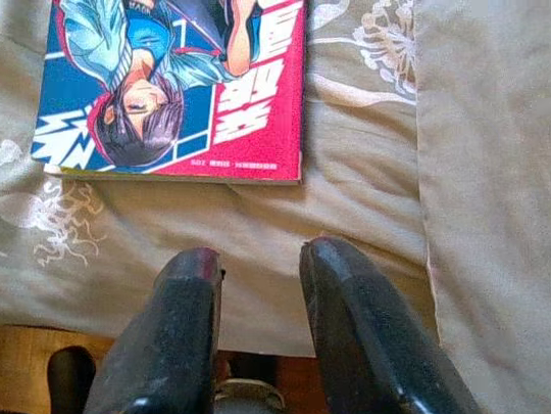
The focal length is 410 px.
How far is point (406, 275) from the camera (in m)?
0.215
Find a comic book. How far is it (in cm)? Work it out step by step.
Location: (179, 86)
Opposite edges: (41, 82), (301, 92)
Size in pixels = √((301 − 41)² + (92 − 82)²) = 260 px
True size ≈ 15.4 cm
Depth = focal length × true size / size in pixels = 410 × 15.4 / 260 = 24.3 cm
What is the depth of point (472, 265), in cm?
17.4
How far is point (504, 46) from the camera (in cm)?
17.0
